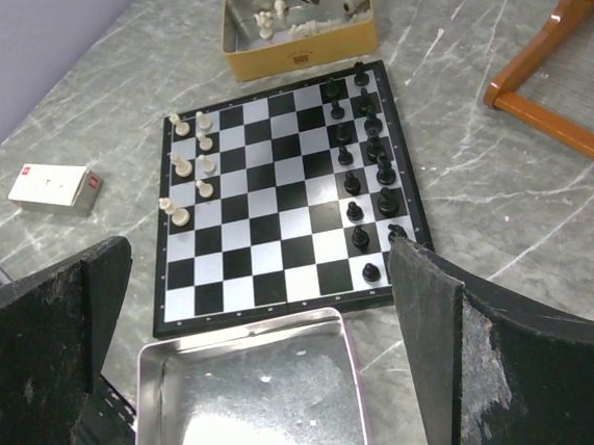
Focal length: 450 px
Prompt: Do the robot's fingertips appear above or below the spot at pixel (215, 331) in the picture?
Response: above

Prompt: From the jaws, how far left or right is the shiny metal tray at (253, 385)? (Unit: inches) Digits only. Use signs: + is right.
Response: -0.6

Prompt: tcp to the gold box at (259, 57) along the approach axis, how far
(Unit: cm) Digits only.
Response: 40.6

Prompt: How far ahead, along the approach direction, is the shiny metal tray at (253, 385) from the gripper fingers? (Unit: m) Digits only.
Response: 0.050

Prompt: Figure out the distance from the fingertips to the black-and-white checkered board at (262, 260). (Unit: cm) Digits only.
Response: 30.8

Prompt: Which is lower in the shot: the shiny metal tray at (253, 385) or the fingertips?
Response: the shiny metal tray at (253, 385)

